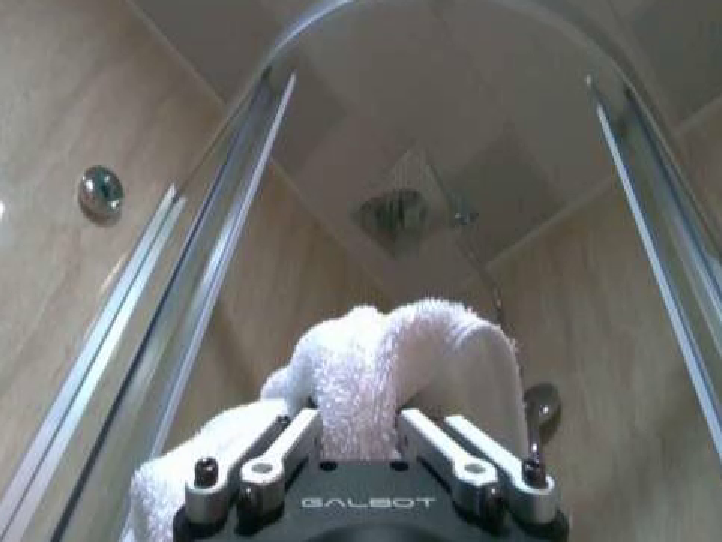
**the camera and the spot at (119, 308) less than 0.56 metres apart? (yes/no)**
No

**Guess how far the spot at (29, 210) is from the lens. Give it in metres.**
0.91 metres

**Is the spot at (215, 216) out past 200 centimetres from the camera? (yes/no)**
No

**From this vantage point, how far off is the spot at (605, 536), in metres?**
0.98 metres

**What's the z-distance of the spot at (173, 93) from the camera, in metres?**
1.31 metres

